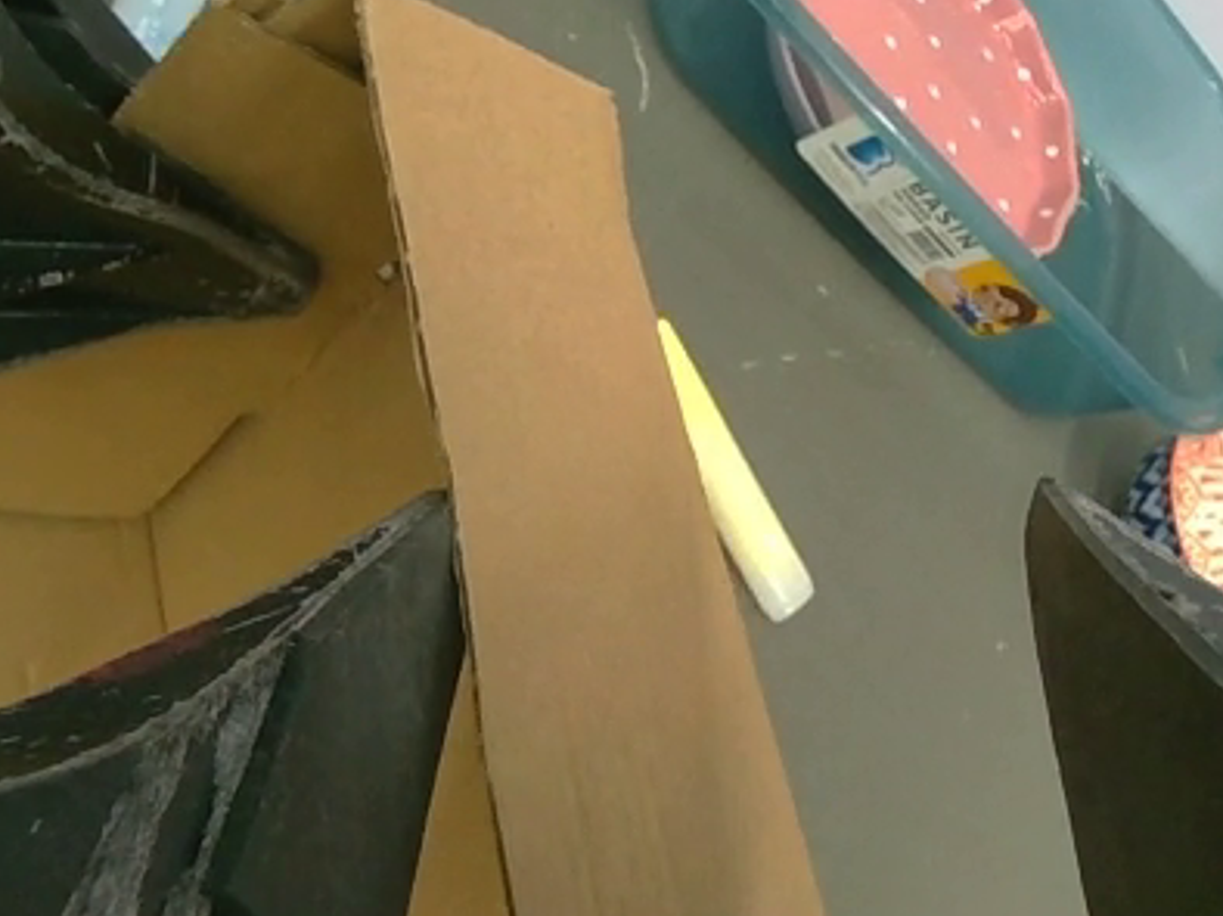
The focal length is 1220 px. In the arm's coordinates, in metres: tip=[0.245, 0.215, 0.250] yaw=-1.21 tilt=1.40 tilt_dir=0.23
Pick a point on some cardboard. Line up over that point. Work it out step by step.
Cardboard: at (613, 911)
Going straight down, the gripper lands at: (639, 559)
Gap right in the picture ≈ -0.004 m
Gap up in the picture ≈ -0.044 m
Picture right, in the arm's axes = (cos(yaw), sin(yaw)) = (cos(-1.21), sin(-1.21)) = (0.353, -0.936)
Picture up, in the arm's axes = (-sin(yaw), cos(yaw)) = (0.936, 0.353)
Move = gap right × picture right + gap up × picture up = -0.004 × (0.353, -0.936) + (-0.044) × (0.936, 0.353) = (-0.043, -0.012) m
Goal = tip + move = (0.245, 0.215) + (-0.043, -0.012) = (0.202, 0.203) m
Distance to move = √((-0.043)² + (-0.012)²) = 0.045 m
Already lined up (within 0.02 m)? 0.045 ≥ 0.02, so no
